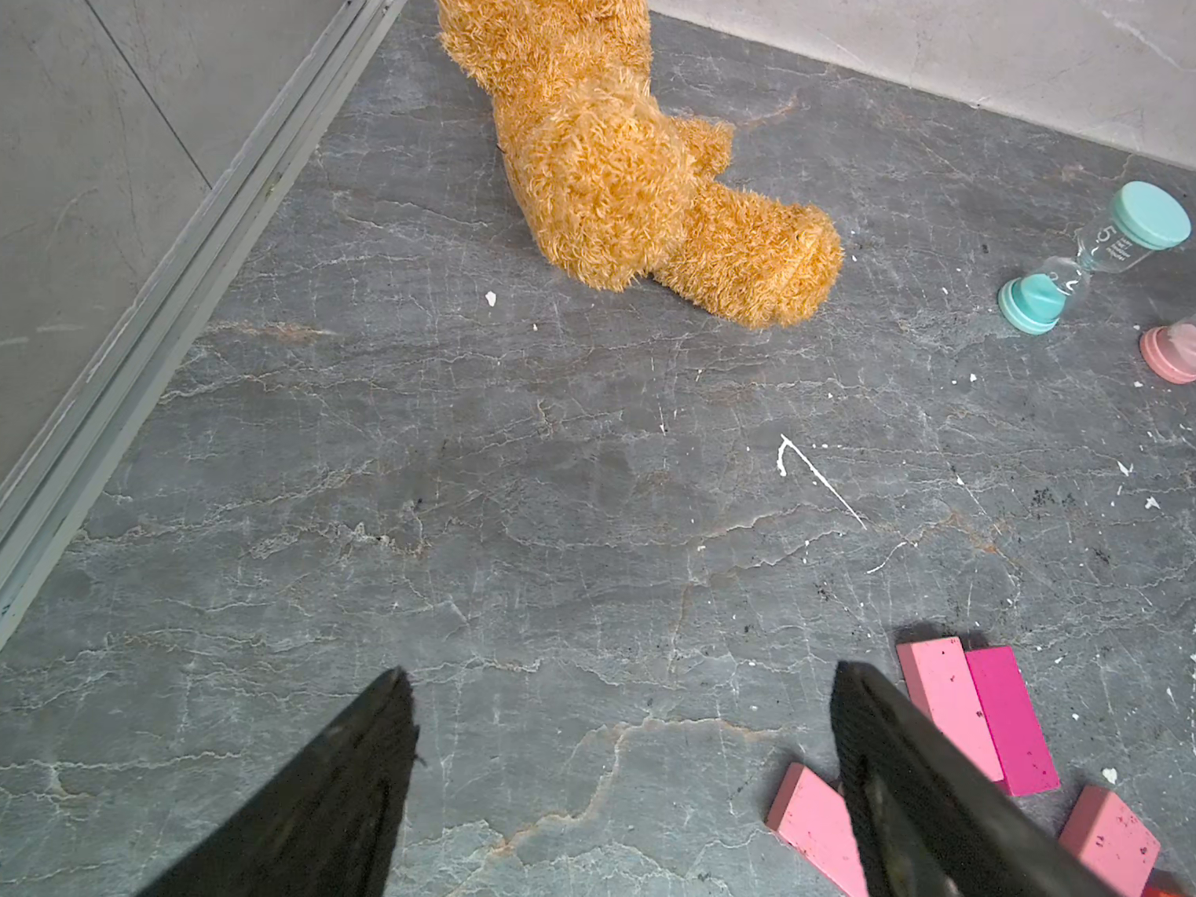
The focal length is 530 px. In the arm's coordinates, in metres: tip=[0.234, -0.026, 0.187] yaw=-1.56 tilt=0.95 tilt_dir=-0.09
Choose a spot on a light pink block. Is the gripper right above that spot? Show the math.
Light pink block: pixel (811, 820)
Going straight down, the gripper lands at: (577, 697)
Offset right in the picture ≈ 0.107 m
Offset up in the picture ≈ -0.046 m
Picture right, in the arm's axes = (cos(yaw), sin(yaw)) = (cos(-1.56), sin(-1.56)) = (0.011, -1.000)
Picture up, in the arm's axes = (-sin(yaw), cos(yaw)) = (1.000, 0.011)
Move = offset right · picture right + offset up · picture up = 0.107 · (0.011, -1.000) + (-0.046) · (1.000, 0.011) = (-0.045, -0.108) m
Goal = tip + move = (0.234, -0.026) + (-0.045, -0.108) = (0.189, -0.134) m
Distance to move = √((-0.045)² + (-0.108)²) = 0.117 m
Lined up (within 0.02 m)? 0.117 ≥ 0.02, so no
